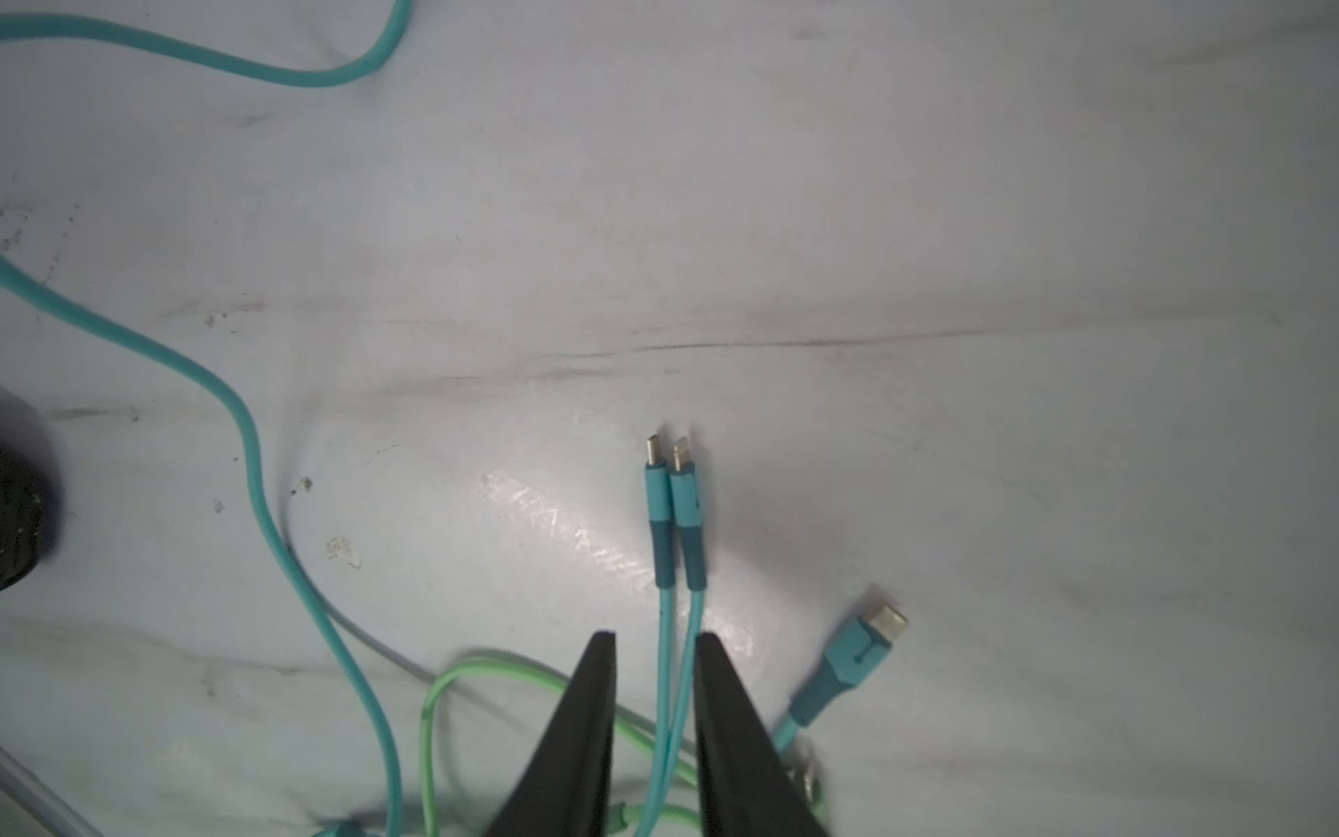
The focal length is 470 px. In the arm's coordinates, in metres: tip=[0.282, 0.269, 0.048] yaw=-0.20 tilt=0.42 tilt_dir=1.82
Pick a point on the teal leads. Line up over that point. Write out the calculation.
Teal leads: pixel (686, 499)
Where the gripper would land: (681, 587)
Offset right in the picture ≈ 0.002 m
Offset up in the picture ≈ 0.024 m
Picture right, in the arm's axes = (cos(yaw), sin(yaw)) = (cos(-0.20), sin(-0.20)) = (0.980, -0.199)
Picture up, in the arm's axes = (-sin(yaw), cos(yaw)) = (0.199, 0.980)
Move = offset right × picture right + offset up × picture up = 0.002 × (0.980, -0.199) + 0.024 × (0.199, 0.980) = (0.007, 0.023) m
Target = tip + move = (0.282, 0.269) + (0.007, 0.023) = (0.289, 0.292) m
Distance to move = √(0.007² + 0.023²) = 0.024 m
Lined up already (within 0.02 m)? 0.024 ≥ 0.02, so no
